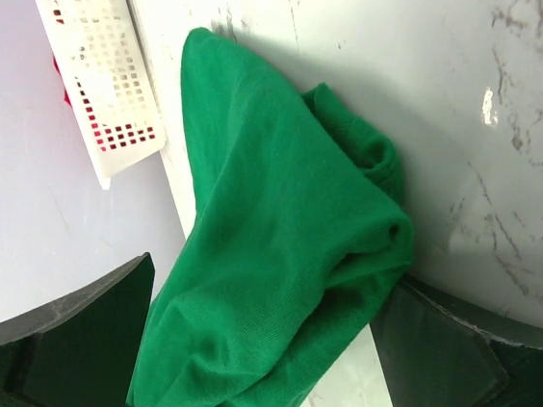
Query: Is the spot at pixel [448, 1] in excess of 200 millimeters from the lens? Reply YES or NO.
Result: NO
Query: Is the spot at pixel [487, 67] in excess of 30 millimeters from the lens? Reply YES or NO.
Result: YES
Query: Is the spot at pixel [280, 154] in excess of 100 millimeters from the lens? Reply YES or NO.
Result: YES
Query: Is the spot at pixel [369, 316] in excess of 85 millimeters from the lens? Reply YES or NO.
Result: YES
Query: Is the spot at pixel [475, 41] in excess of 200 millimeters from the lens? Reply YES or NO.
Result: NO
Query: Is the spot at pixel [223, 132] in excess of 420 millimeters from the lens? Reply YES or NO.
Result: NO
